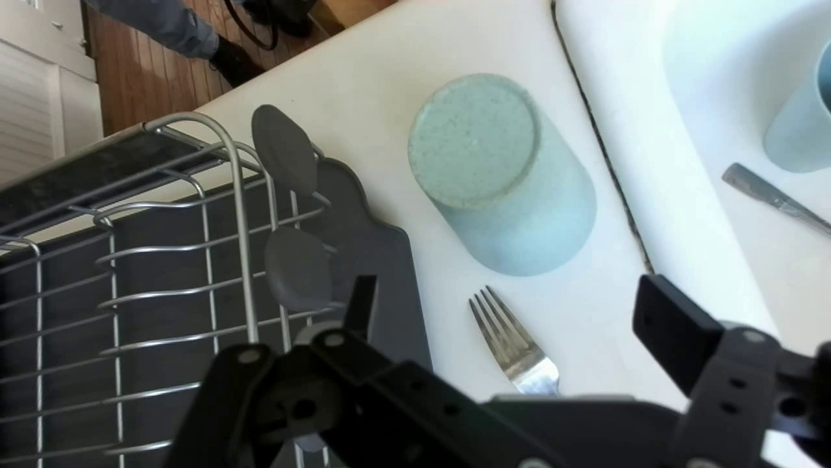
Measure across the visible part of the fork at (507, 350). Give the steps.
Actual size ≈ 2.7 cm
Endpoints: (495, 360), (528, 333)
Size in the image = √((528 - 495)² + (360 - 333)²) = 43 px
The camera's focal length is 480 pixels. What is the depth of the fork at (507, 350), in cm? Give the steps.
Distance = focal length · actual size / size in the image = 480 · 2.7 / 43 = 30.1 cm
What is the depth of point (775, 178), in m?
0.418
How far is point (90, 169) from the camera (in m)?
0.291
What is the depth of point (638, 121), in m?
0.277
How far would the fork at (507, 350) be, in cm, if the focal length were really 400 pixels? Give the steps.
Distance = focal length · actual size / size in the image = 400 · 2.7 / 43 = 25.1 cm
